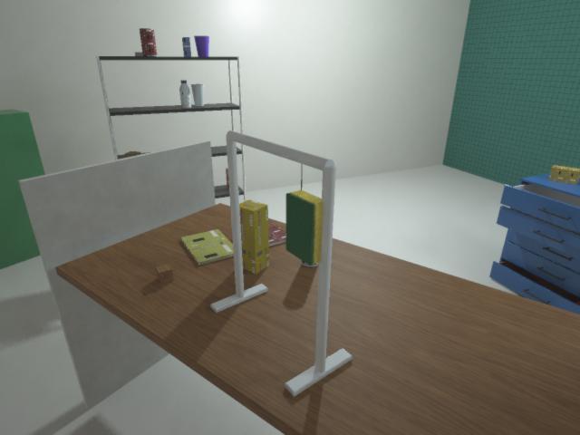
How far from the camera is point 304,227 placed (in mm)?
632

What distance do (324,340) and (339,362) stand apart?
9.3cm

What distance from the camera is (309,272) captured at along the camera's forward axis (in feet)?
3.711

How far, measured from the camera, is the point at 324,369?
759 mm

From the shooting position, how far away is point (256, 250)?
1.091 metres

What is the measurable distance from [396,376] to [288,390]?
0.224 metres

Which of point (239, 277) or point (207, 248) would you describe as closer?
point (239, 277)

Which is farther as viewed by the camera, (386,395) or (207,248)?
(207,248)

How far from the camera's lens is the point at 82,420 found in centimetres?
139.1

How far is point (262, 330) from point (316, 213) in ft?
1.336

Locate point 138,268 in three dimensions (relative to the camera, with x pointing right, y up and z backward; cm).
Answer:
(-46.9, -15.8, -114.7)

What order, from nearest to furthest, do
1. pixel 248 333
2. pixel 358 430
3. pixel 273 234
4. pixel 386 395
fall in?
pixel 358 430, pixel 386 395, pixel 248 333, pixel 273 234

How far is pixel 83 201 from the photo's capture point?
1.222 meters

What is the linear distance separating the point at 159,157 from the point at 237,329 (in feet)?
2.660

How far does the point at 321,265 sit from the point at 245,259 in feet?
1.671

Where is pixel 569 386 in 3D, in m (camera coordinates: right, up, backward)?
(0.557, -0.337, -0.740)

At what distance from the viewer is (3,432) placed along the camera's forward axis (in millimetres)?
1342

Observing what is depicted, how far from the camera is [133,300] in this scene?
997mm

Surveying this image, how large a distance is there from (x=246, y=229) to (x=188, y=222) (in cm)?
47.3

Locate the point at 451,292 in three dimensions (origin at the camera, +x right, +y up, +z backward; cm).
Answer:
(45.2, -20.9, -103.7)

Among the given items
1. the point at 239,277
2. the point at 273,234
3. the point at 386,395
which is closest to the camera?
the point at 386,395

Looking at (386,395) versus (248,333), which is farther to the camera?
(248,333)

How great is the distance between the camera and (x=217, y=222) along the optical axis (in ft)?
4.825
